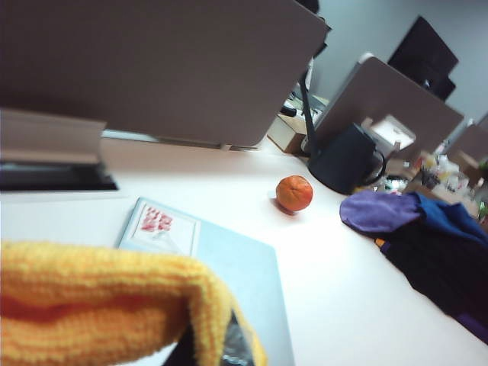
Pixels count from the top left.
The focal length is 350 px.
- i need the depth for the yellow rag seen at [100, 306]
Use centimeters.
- Roughly 8.9 cm
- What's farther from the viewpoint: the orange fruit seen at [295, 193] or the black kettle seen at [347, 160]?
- The black kettle
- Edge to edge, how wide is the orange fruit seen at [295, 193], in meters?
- Roughly 0.085 m
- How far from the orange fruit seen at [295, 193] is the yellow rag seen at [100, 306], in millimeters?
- Roughly 639 mm
